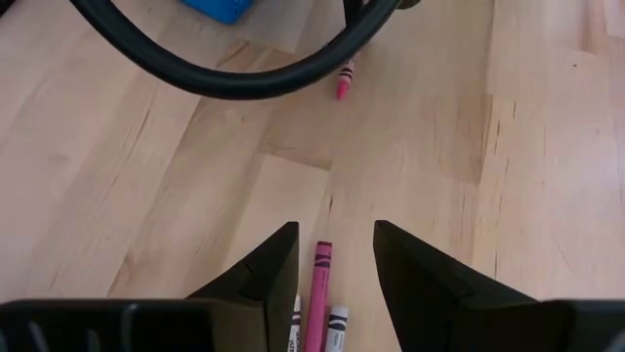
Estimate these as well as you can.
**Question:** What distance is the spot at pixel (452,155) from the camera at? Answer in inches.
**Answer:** Roughly 7.9 inches.

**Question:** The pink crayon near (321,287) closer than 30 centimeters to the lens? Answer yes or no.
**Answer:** yes

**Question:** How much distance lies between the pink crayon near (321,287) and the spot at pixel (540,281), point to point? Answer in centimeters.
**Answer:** Roughly 12.6 centimeters in a straight line.

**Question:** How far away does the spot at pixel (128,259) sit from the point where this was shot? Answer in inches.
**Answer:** Close to 6.5 inches.

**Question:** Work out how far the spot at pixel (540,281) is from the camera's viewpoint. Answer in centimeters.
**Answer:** Estimated at 17.8 centimeters.

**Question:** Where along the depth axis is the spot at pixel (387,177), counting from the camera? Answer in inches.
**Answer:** It's 7.6 inches away.

